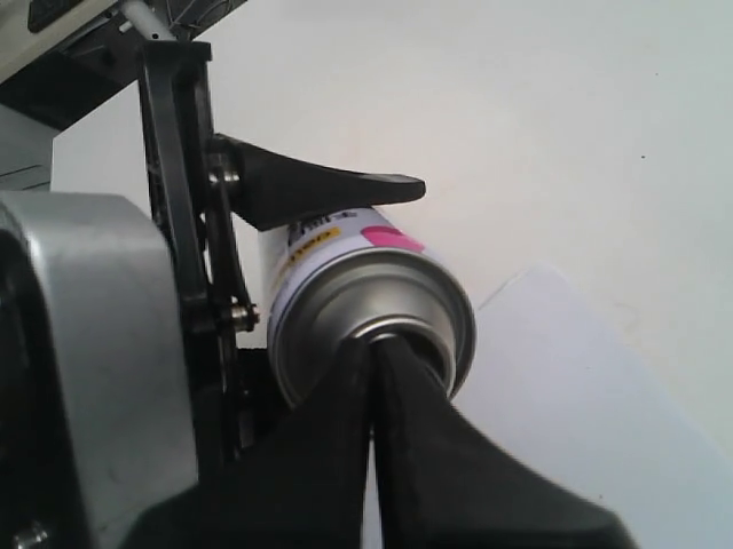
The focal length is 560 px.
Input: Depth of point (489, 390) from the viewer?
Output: 295 mm, roughly.
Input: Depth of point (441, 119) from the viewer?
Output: 419 mm, roughly.
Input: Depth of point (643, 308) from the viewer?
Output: 283 mm, roughly.
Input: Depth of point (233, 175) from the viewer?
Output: 175 mm, roughly.
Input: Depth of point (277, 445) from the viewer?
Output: 74 mm, roughly.
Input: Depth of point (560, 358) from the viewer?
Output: 288 mm, roughly.
